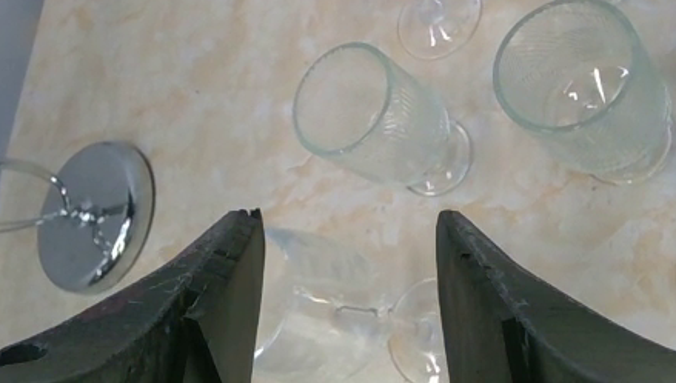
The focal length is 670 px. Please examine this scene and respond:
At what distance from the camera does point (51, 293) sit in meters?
0.674

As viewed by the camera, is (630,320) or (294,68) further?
(294,68)

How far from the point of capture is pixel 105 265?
0.611m

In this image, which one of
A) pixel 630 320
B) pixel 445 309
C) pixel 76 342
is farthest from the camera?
pixel 630 320

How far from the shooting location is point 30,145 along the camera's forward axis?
0.779 metres

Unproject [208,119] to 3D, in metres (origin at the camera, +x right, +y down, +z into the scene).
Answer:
(-0.117, -0.066, 0.607)

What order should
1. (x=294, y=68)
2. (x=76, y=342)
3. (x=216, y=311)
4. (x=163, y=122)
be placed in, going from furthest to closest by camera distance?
(x=163, y=122), (x=294, y=68), (x=216, y=311), (x=76, y=342)

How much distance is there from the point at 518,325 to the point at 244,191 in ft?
1.582

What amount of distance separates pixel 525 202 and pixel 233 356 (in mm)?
321

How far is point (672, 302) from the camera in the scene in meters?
0.348

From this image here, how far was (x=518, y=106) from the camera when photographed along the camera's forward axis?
31.6 cm

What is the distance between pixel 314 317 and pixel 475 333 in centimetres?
36.7

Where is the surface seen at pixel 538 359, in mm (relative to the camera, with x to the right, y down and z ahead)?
(22, 18, 73)

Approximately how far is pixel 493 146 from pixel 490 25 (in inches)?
3.57

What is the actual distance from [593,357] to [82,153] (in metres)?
0.676

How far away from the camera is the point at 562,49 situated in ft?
1.065

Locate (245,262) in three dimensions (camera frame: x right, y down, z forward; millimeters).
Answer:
(-17, 13, 126)

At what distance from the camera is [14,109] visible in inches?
34.84

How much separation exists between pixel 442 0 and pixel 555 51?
0.181 metres

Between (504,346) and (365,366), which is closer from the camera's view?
(504,346)

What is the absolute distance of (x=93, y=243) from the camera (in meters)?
0.629

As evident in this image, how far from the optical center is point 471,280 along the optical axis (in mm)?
105

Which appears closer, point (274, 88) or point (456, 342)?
point (456, 342)
